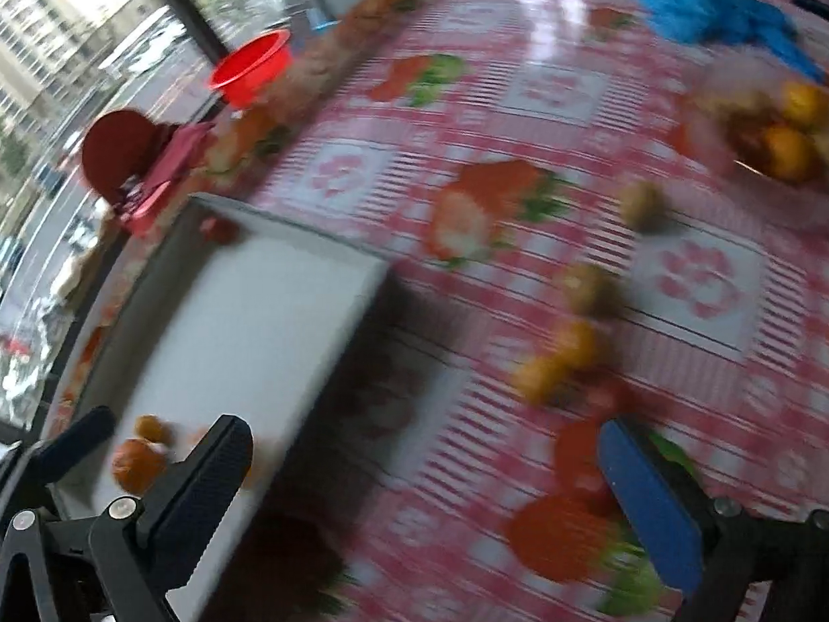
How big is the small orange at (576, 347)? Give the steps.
True size: about 2.2 cm
Opposite edges: (576, 319), (576, 370)
Apparent size = 370 - 319 = 51 px
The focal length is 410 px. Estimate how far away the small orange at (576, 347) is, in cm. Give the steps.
Depth = focal length * true size / apparent size = 410 * 2.2 / 51 = 17.7 cm
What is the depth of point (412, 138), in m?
0.288
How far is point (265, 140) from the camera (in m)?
0.343
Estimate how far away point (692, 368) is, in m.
0.160
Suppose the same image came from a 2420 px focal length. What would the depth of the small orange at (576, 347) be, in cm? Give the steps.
Depth = focal length * true size / apparent size = 2420 * 2.2 / 51 = 104.4 cm
